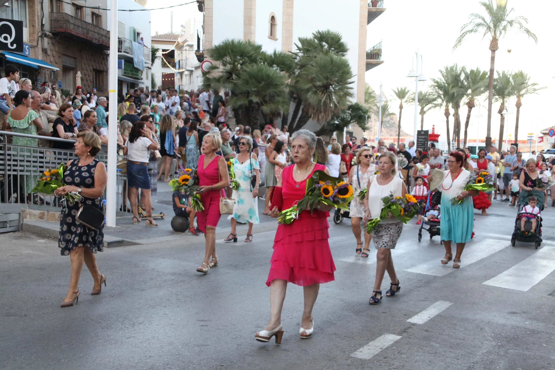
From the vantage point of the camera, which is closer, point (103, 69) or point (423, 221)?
point (423, 221)

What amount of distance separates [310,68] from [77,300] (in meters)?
26.2

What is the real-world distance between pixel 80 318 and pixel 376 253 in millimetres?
5253

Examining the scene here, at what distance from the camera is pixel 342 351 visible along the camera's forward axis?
488 centimetres

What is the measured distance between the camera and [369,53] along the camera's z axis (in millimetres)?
49562

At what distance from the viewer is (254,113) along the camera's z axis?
93.3ft

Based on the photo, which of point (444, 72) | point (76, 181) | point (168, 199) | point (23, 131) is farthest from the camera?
point (444, 72)

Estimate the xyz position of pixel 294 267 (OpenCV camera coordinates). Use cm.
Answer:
(15, 74, 504)

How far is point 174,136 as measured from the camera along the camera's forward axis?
16500mm

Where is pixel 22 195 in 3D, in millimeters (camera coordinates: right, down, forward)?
(-4754, 198, 10523)

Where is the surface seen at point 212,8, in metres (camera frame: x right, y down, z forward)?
(-3.88, -10.60, 33.84)

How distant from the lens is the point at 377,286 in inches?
258

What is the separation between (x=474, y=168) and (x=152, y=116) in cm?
1109

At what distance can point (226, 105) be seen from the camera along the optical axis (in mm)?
27766

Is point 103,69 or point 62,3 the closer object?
point 62,3

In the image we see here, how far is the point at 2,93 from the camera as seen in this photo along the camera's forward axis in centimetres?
1274

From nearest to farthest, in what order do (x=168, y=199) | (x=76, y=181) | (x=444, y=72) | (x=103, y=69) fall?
(x=76, y=181) → (x=168, y=199) → (x=103, y=69) → (x=444, y=72)

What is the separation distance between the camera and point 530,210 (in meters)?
11.5

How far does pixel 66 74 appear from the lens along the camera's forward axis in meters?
36.2

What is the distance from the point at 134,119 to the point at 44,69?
19778 mm

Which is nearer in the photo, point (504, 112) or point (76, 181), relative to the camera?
point (76, 181)

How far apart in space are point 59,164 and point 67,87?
27653 millimetres

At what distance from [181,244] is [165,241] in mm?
455
